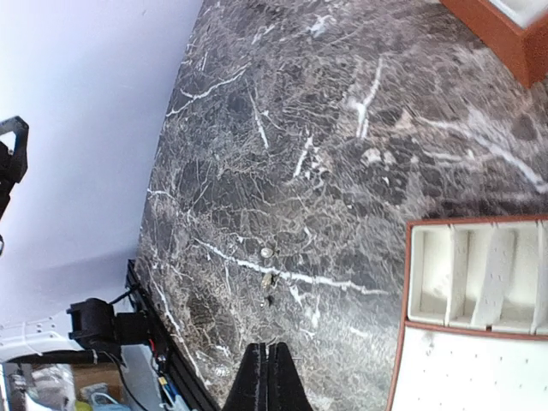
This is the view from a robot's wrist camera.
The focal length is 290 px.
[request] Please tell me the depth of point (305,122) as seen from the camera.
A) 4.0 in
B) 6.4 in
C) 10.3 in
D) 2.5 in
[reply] C
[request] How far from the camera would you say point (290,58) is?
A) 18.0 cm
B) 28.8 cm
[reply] B
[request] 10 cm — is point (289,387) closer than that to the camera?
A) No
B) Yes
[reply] B
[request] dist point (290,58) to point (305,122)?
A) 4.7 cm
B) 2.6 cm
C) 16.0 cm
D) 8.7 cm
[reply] D
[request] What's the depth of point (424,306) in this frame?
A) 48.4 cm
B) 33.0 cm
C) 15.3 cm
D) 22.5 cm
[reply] C
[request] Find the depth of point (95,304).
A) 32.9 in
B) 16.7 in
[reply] B
